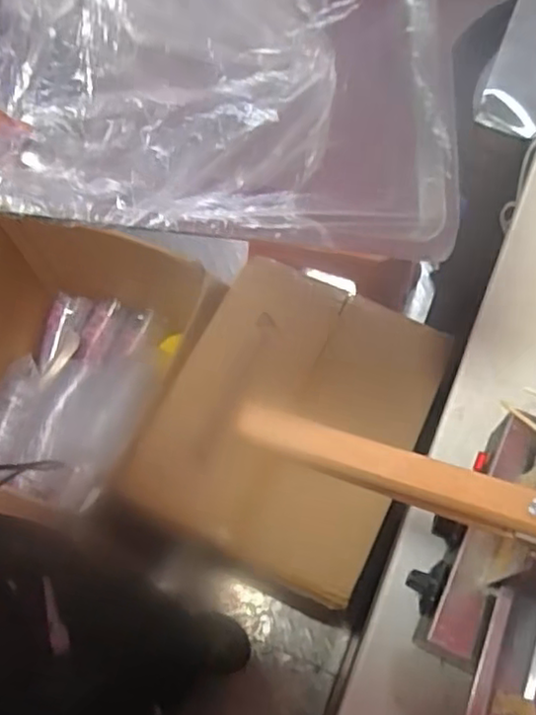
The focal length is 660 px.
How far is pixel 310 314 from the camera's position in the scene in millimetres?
1085

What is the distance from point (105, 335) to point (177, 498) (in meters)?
0.524

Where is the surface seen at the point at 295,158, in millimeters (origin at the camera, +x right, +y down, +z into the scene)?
(20, -144, 479)

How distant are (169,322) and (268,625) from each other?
2.147ft

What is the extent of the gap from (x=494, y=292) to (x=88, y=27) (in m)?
0.505

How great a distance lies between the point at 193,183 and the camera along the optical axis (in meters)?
0.452

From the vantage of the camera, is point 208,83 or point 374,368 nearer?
point 208,83

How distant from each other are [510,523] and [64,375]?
1.028m

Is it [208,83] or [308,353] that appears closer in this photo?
[208,83]

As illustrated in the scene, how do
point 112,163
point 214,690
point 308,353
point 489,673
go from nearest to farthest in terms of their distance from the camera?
point 112,163, point 489,673, point 308,353, point 214,690

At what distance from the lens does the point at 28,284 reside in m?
1.358

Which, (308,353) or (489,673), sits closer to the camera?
(489,673)

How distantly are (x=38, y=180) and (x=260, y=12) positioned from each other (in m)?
0.205

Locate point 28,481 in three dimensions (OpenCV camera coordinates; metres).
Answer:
(-0.429, 0.222, 1.182)

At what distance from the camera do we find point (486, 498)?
409 mm

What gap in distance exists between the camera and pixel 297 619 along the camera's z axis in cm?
132.5

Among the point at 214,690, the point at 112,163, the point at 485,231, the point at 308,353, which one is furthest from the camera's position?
the point at 214,690

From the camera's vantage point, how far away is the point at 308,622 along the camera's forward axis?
1.322 meters

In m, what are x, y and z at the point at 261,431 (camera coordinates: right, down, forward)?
(-0.005, 0.051, 0.453)

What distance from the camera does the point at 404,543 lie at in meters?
0.649

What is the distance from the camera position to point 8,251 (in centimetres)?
129.4

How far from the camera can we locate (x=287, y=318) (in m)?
1.096

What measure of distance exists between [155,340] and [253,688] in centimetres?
73.1
